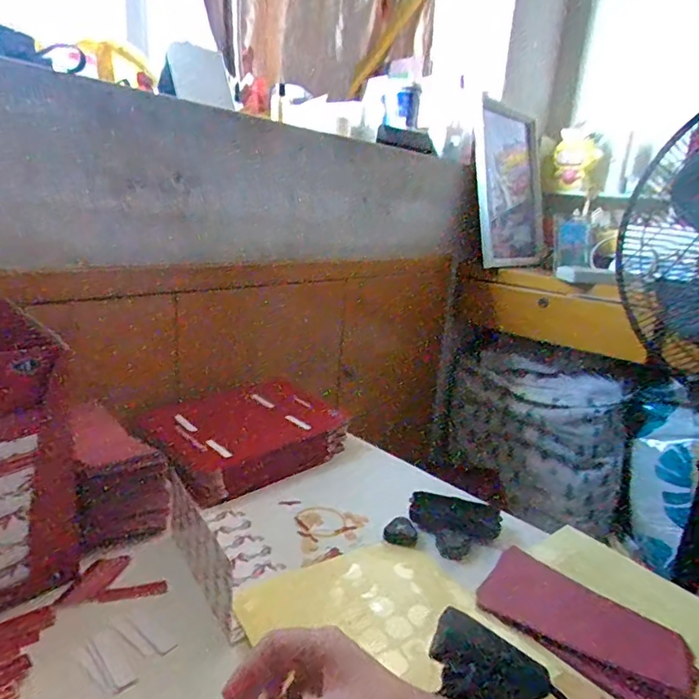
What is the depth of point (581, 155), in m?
1.49
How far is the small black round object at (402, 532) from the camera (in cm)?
60.2
